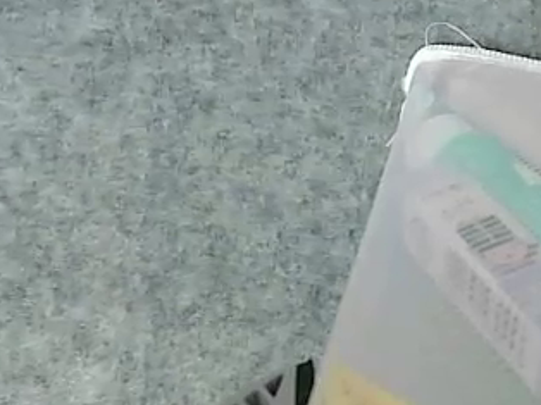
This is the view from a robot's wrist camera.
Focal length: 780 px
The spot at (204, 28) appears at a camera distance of 252 millimetres.
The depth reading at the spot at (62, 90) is 255 millimetres.
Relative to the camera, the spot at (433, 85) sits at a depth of 227 millimetres.
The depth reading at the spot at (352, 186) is 249 millimetres.
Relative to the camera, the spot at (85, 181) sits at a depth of 255 millimetres.
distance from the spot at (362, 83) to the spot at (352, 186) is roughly 33 millimetres
